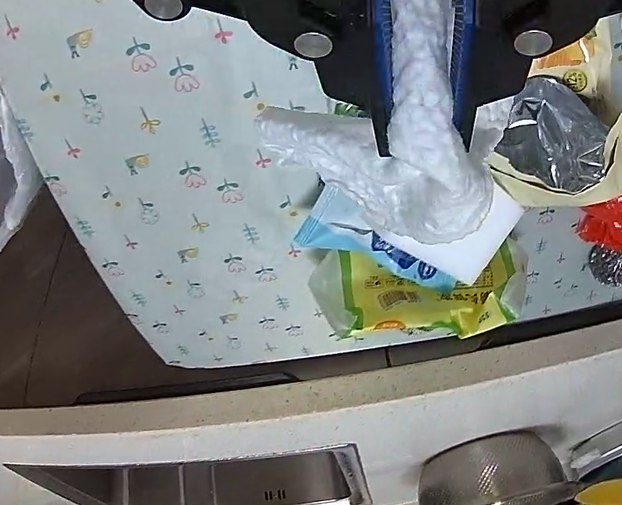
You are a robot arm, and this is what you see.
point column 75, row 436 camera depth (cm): 52.4
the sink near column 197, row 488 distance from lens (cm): 91.7
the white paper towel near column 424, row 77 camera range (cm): 9.2
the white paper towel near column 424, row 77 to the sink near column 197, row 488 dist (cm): 101.4
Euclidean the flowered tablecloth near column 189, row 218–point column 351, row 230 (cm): 12.9
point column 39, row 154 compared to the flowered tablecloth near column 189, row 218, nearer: point column 39, row 154
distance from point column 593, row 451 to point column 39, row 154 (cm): 96.3
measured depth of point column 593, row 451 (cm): 75.6
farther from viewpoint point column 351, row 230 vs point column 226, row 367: point column 226, row 367
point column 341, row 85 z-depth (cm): 9.4
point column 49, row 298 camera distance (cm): 68.9
